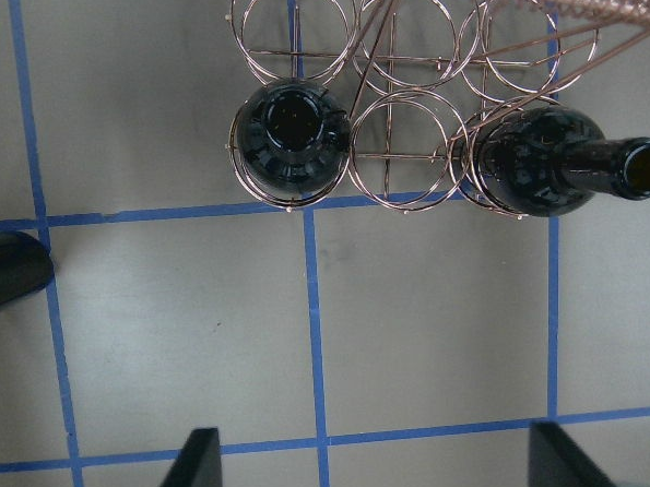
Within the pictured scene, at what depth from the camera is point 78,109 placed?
17.97 inches

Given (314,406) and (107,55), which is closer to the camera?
(107,55)

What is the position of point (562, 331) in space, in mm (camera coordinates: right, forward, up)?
(238, 500, -88)

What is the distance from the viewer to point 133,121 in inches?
18.08

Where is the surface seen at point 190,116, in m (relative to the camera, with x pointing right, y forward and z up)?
(-0.121, 0.460, 0.115)

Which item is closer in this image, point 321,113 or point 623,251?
point 321,113

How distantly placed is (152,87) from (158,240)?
138 millimetres

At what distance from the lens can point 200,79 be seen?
456mm

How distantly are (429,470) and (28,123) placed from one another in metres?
0.508

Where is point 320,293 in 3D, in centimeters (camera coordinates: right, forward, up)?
(-0.4, 48.7, -4.8)

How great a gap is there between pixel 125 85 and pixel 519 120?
337 mm

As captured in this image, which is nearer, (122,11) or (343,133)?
(343,133)

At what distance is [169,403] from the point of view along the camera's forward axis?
0.497 m

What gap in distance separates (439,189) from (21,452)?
0.481m

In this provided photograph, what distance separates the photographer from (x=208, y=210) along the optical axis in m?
0.472

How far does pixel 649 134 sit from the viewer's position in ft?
1.564

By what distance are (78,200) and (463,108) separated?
366mm

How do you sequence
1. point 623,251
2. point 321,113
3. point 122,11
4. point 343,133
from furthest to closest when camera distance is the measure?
point 623,251
point 122,11
point 343,133
point 321,113

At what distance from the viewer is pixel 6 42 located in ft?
1.465

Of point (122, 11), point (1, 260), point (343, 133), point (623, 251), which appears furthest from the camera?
point (623, 251)

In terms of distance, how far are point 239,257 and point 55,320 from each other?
0.184 metres

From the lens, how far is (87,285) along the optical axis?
47.9 centimetres

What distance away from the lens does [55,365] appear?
1.601 ft
